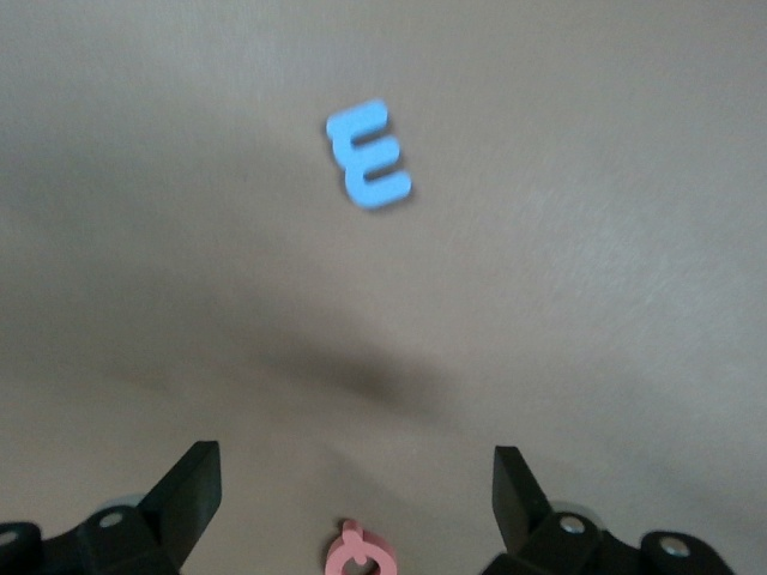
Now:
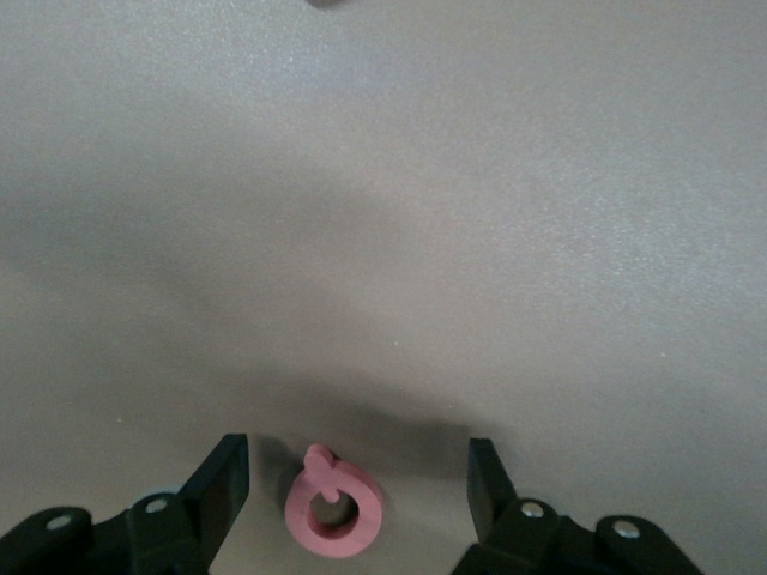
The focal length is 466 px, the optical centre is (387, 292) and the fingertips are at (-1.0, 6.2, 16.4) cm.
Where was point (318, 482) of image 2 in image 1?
[350, 548]
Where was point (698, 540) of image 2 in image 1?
out of view
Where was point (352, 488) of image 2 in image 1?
[376, 554]
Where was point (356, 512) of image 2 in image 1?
[377, 570]
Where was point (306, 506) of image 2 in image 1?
[341, 566]
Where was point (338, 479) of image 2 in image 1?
[365, 547]
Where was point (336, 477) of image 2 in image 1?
[364, 545]
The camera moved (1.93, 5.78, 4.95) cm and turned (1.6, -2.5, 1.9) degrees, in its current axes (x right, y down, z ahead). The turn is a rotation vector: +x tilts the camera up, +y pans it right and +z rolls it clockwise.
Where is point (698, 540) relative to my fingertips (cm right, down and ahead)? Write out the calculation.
Same point in image 1: out of view, so can't triangulate
Estimated depth ~ 15.5 cm
Right of the camera ~ 10.5 cm
Down from the camera ~ 8.4 cm
From the fingertips = (right, down, depth) - fingertips = (10.5, 8.4, 15.5) - (-1.0, 6.2, 16.4) = (11.5, 2.2, -0.9) cm
Would the fingertips close on that exact spot? no
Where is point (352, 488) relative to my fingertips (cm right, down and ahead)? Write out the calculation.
Same point in image 1: (376, 554)
Lens distortion: small
Without the rotation = (376, 554) rotated by (-1.6, 2.5, -1.9) degrees = (405, 571)
Parallax in y = 571 - 488 = 83 px
Pixels from centre = 571 - 292 = 279 px
Depth = (focal length * move down - pixels from centre * move ahead) / parallax = (466 * 5.78 - 279 * 4.95) / 83 = (2693.48 - 1381.05) / 83 = 1312.43 / 83 = 15.8 cm
Right of the camera = (x - centre x) * depth / focal length = (352 - 387) * 15.8 / 466 = -1.2 cm
Down from the camera = (y - centre y) * depth / focal length = (488 - 292) * 15.8 / 466 = 6.6 cm
From the fingertips = (right, down, depth) - fingertips = (-1.2, 6.6, 15.8) - (-1.0, 6.2, 16.4) = (-0.2, 0.4, -0.6) cm
Would the fingertips close on that exact spot? yes
